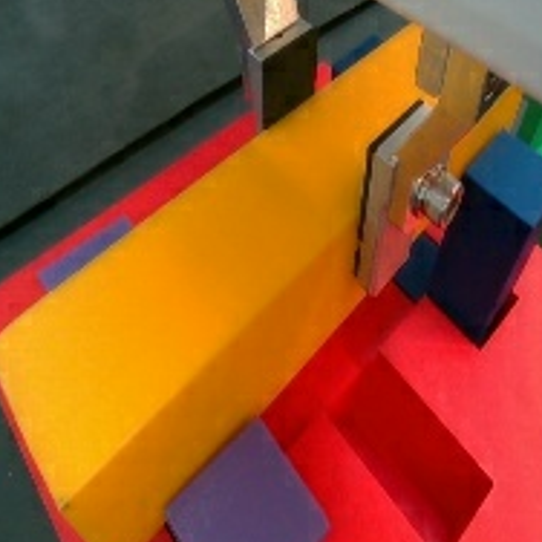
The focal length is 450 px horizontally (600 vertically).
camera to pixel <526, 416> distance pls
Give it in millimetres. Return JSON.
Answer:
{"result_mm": 179}
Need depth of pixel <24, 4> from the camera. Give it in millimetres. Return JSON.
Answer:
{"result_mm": 306}
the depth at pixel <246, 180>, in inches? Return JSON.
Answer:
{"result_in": 5.0}
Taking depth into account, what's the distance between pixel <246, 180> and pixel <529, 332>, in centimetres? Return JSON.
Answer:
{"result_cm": 14.9}
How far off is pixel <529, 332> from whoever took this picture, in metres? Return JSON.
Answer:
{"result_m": 0.198}
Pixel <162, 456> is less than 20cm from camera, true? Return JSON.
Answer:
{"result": true}
